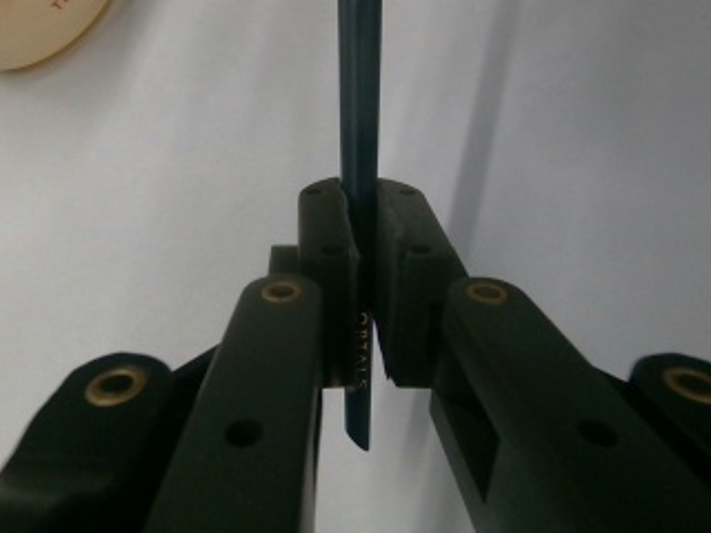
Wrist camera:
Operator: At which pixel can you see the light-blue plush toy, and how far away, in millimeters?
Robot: No light-blue plush toy visible.
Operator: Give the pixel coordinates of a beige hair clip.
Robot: Not in this picture.
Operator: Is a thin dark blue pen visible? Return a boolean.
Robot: True
